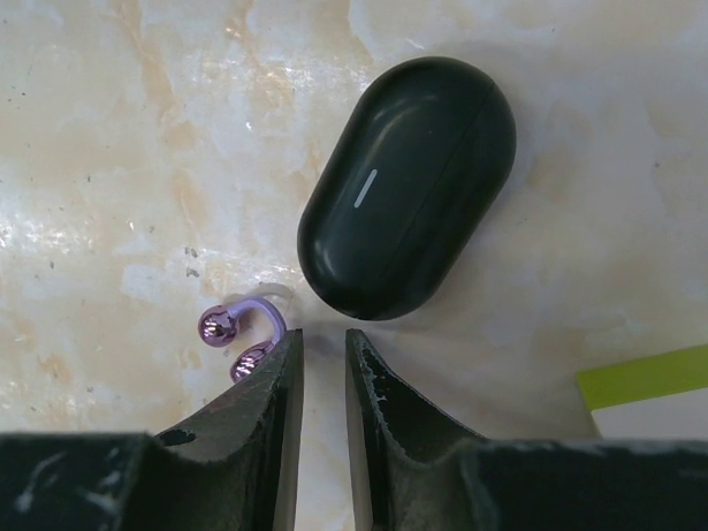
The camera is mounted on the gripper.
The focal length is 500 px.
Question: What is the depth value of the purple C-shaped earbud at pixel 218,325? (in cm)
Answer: 15.2 centimeters.

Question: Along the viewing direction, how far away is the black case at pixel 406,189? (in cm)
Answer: 11.2 centimeters.

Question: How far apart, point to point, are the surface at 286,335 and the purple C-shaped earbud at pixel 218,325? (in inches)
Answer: 1.1 inches.

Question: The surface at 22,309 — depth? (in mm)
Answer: 176 millimeters.

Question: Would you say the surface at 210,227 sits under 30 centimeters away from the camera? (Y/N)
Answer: Y.

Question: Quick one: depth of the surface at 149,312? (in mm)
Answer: 165 millimeters.

